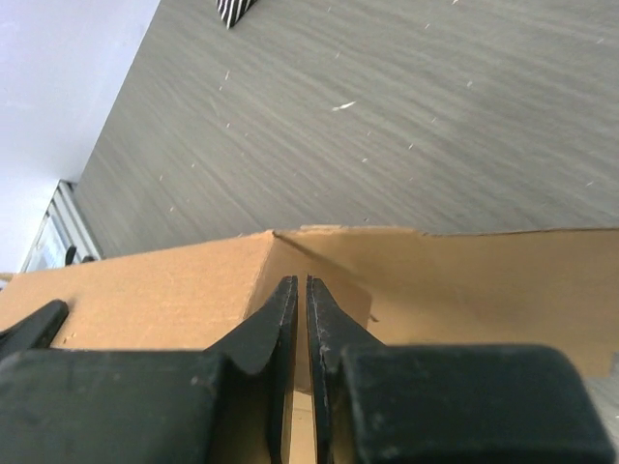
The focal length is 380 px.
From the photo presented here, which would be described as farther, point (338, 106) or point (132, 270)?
point (338, 106)

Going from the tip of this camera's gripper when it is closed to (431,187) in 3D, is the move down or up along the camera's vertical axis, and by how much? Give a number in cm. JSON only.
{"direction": "up", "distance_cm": 5.7}

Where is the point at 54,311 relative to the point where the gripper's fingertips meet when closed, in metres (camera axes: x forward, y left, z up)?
(0.053, 0.132, -0.023)

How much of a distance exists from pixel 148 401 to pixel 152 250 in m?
0.52

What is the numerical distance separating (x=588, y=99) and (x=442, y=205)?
113 mm

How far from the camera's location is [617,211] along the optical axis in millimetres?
228

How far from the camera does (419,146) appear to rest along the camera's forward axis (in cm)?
30.9

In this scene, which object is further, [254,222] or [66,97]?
[66,97]

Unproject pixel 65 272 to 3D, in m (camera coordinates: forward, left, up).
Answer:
(0.241, 0.153, -0.023)

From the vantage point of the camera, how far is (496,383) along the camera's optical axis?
3.2cm

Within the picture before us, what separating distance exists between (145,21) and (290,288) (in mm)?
681

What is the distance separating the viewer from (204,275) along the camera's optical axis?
6.67 inches

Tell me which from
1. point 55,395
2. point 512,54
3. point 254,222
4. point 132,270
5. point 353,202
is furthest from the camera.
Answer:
point 254,222

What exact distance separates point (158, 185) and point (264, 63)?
22.4 cm

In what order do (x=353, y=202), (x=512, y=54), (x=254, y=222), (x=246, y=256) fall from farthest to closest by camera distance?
(x=254, y=222)
(x=353, y=202)
(x=512, y=54)
(x=246, y=256)

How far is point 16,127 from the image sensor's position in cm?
61.9

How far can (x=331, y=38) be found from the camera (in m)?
0.38

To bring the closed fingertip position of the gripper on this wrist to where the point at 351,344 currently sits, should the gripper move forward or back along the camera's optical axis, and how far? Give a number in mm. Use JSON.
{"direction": "back", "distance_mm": 69}

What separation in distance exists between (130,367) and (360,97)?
351 millimetres

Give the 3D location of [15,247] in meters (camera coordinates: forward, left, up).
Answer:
(0.742, 0.569, -0.023)

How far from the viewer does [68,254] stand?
0.56m

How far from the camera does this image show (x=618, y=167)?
0.759 ft

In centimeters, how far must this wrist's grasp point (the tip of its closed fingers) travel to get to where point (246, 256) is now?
2.9

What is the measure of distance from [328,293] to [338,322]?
0.084 feet

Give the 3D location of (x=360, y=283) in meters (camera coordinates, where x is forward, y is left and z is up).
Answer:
(0.191, -0.028, -0.024)

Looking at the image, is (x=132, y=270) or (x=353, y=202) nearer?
(x=132, y=270)

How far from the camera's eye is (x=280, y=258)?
16.2 centimetres
